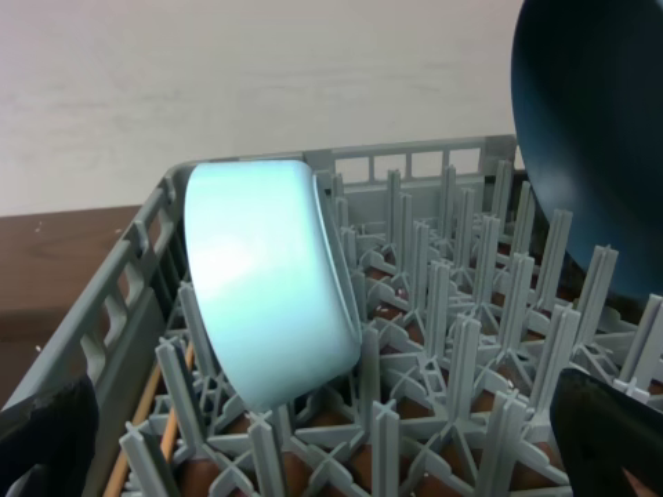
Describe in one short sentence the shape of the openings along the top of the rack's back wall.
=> The openings are roughly rectangular.
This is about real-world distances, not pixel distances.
I'm wondering how far the point at 278,224 is from the point at 573,33.
=> 26.9 cm
Judging from the image, how far is the spot at 260,276 from the point at 496,73?
=> 50.9 cm
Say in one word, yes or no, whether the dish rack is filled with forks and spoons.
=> No
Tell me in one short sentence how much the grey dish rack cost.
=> I can't tell the rack's price from the photo.
